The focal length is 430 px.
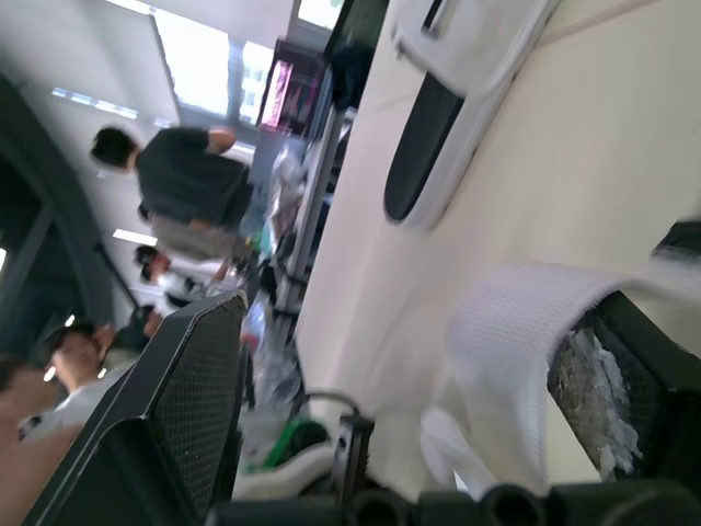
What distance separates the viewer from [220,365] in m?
0.082

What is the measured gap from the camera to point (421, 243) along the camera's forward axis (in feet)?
1.066

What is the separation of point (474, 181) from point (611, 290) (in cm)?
20.4

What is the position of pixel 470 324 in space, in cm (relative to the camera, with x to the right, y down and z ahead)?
(2.6, 1.3, 9.6)

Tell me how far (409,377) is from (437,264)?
0.078 metres

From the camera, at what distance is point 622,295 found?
74 mm

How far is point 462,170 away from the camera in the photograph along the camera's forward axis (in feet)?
0.887

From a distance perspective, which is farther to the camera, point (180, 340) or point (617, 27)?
point (617, 27)

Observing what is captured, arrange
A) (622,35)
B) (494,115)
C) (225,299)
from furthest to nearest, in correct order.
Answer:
(494,115)
(622,35)
(225,299)

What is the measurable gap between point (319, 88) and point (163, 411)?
1428 mm

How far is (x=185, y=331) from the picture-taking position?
0.073m

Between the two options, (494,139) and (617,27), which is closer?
(617,27)

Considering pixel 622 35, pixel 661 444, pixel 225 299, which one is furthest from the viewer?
pixel 622 35

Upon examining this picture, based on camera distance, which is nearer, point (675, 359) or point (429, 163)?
point (675, 359)

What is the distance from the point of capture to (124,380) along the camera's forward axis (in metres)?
0.067

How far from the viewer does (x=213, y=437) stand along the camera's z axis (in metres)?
0.073

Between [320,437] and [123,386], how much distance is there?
0.169 meters

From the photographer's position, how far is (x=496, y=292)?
0.093 m

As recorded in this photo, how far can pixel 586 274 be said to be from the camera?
0.081 meters

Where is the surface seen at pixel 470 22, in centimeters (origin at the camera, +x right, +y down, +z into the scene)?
(6.2, -13.0, 22.3)

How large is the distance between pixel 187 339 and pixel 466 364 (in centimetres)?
6.1

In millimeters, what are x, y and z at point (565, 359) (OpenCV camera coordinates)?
(39, 17, 77)
